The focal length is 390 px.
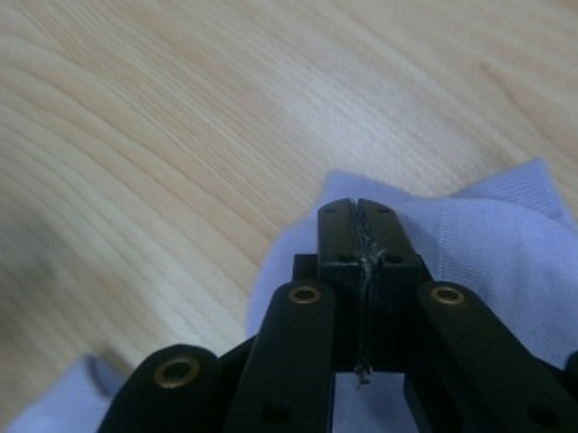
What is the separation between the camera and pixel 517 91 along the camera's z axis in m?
0.134

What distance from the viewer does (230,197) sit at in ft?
0.465

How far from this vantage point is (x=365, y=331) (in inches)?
3.11

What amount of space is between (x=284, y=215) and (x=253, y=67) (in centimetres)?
6.3

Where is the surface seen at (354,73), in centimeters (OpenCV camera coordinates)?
(2.5, -5.5, 14.7)

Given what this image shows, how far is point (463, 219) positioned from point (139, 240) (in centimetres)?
10.8

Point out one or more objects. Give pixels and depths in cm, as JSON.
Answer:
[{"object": "flat sock", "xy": [67, 401], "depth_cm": 12.0}]

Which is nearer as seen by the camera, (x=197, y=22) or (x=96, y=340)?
(x=96, y=340)

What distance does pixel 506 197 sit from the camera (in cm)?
12.0

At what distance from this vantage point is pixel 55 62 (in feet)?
0.574

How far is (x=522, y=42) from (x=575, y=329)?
0.350ft

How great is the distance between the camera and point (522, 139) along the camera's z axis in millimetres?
129

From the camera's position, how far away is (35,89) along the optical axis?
0.172 meters

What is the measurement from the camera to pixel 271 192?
140 mm

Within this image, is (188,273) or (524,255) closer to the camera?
(524,255)

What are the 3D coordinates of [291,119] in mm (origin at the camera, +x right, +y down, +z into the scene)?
(1, -36, 146)

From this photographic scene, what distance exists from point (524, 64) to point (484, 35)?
1.8 centimetres

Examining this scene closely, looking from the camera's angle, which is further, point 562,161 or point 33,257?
point 33,257
